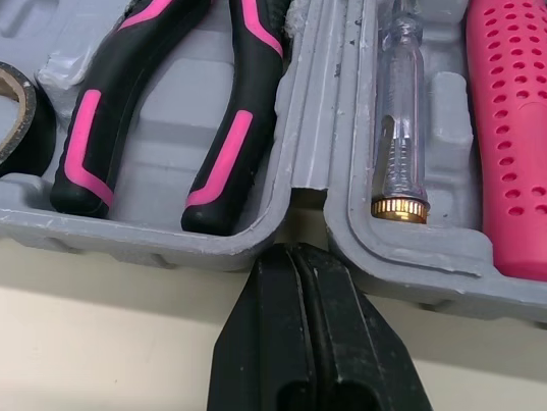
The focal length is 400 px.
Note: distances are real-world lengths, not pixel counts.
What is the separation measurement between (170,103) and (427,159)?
72 mm

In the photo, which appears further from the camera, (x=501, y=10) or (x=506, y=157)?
(x=501, y=10)

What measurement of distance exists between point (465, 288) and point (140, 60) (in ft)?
0.322

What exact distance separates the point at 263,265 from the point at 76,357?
0.050 metres

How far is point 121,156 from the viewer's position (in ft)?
0.358

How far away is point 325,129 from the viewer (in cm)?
9.3

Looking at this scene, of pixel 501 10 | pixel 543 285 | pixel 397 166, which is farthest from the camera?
pixel 501 10

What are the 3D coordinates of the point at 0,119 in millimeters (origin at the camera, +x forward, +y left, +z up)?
(108, 76, 24)

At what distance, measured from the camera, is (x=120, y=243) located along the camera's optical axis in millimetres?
81

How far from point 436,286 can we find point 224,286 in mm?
48

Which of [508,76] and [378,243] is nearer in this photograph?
[378,243]

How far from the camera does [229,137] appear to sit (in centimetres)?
9.3

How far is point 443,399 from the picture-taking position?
0.085 m

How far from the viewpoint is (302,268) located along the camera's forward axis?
83 millimetres

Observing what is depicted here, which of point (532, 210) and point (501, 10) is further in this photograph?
point (501, 10)

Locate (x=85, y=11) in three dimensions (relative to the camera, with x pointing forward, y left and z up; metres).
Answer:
(0.122, 0.058, 0.060)

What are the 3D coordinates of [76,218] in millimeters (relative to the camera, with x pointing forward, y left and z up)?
(82, 41, -3)

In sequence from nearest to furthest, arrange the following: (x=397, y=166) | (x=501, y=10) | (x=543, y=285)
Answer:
(x=543, y=285), (x=397, y=166), (x=501, y=10)

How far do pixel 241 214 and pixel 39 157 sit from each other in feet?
0.194

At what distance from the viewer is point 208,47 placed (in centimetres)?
12.6

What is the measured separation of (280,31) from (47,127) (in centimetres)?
7.1

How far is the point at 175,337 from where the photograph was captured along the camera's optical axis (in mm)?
92

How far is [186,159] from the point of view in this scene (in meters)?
0.109
